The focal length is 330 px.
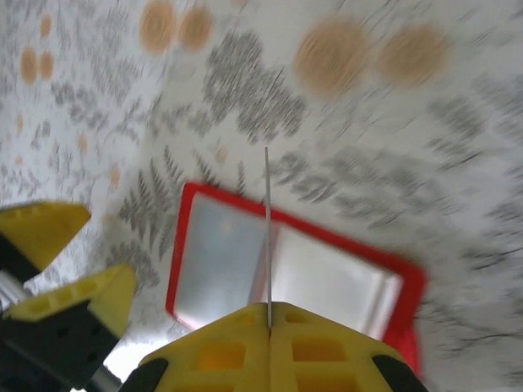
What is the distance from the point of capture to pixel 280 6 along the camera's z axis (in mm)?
191

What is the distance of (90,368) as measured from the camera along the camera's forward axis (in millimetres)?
184

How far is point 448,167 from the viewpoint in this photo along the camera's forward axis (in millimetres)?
151

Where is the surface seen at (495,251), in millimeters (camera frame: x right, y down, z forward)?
(104, 25, 144)

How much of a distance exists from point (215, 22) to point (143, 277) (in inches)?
8.30

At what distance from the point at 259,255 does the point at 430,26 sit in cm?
15.0

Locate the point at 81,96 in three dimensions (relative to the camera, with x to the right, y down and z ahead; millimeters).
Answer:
(-171, -95, 314)

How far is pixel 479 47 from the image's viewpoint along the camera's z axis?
14.0 centimetres

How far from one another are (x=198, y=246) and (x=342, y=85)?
13.9 centimetres

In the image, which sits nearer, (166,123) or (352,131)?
(352,131)

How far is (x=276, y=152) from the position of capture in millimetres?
202

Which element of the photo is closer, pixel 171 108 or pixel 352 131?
pixel 352 131

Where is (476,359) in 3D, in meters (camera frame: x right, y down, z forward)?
(0.100, 0.076, 0.152)

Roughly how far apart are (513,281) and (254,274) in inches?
5.20

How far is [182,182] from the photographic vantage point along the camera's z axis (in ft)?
0.816

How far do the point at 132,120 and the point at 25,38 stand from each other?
21.1 cm

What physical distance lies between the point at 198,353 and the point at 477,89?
0.502 ft

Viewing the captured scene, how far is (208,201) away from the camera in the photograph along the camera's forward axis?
218mm

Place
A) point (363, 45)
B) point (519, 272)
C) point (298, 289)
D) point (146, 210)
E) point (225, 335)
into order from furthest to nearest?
point (146, 210) > point (298, 289) > point (363, 45) > point (519, 272) > point (225, 335)

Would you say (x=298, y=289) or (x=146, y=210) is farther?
(x=146, y=210)

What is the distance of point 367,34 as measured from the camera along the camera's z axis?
0.165 metres

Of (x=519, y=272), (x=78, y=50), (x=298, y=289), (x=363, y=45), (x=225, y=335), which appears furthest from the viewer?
(x=78, y=50)

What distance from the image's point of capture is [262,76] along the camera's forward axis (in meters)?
0.202
